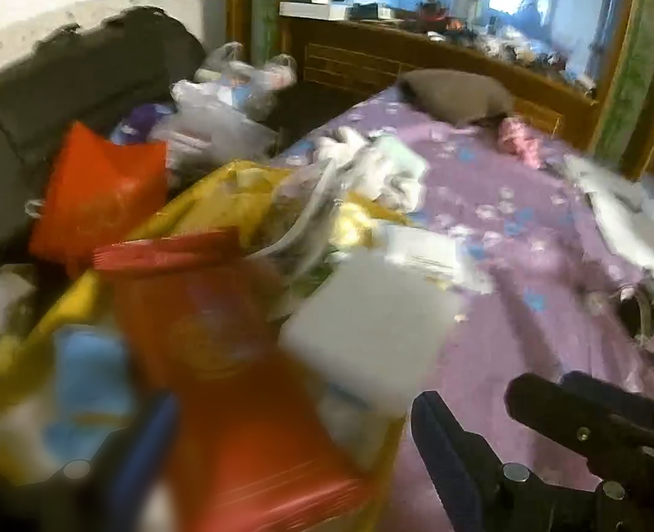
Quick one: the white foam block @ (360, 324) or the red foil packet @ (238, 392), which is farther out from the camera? The white foam block
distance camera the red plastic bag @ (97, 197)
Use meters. 0.603 m
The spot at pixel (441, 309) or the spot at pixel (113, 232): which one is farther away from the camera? The spot at pixel (113, 232)
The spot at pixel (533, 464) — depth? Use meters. 0.196 m
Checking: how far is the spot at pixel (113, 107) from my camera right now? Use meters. 0.910 m
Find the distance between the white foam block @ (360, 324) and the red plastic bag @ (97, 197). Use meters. 0.639 m
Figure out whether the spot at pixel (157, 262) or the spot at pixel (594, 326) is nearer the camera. The spot at pixel (157, 262)
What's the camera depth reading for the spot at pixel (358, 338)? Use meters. 0.162 m
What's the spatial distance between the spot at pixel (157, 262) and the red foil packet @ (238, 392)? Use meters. 0.088 m
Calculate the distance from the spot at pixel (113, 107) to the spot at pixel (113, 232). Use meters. 0.560 m
